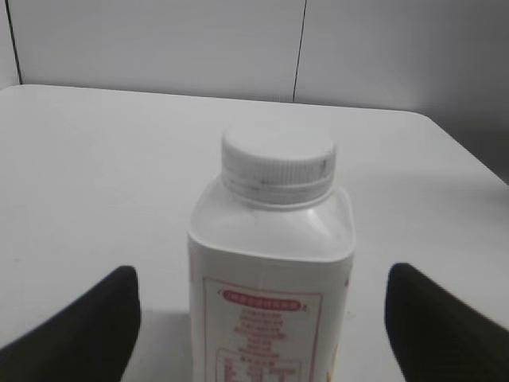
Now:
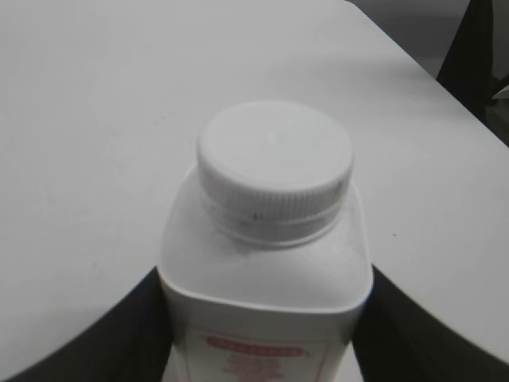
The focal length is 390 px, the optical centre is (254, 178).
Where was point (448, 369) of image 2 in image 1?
on the gripper
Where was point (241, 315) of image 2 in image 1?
moved
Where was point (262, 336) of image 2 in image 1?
moved
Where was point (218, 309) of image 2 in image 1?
moved
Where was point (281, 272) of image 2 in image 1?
moved
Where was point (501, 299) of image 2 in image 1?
out of view
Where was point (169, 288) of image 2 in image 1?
on the gripper
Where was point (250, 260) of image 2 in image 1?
moved
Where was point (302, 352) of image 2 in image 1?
moved
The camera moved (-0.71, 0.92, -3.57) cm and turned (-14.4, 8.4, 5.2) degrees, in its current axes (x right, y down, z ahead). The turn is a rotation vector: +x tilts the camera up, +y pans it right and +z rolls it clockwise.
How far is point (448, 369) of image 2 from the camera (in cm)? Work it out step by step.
Match in image 1: it moves with the camera, so can't triangulate
Depth ~ 6.9 cm
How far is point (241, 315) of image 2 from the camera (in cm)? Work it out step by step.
Match in image 1: it moved, so can't triangulate
Depth ~ 8.8 cm
